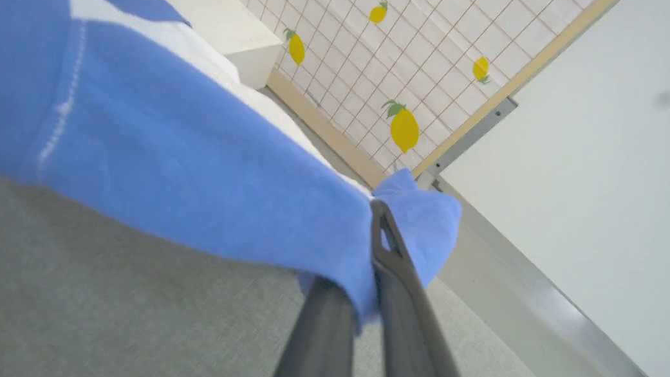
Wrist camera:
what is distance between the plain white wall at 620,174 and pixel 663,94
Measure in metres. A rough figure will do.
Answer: About 0.19 metres
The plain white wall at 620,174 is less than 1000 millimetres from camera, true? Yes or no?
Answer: Yes
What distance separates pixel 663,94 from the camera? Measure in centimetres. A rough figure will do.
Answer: About 57 centimetres
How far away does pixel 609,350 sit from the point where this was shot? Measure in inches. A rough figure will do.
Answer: About 39 inches
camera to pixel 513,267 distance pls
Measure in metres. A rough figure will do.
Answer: About 0.94 metres
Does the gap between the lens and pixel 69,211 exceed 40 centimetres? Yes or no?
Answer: No
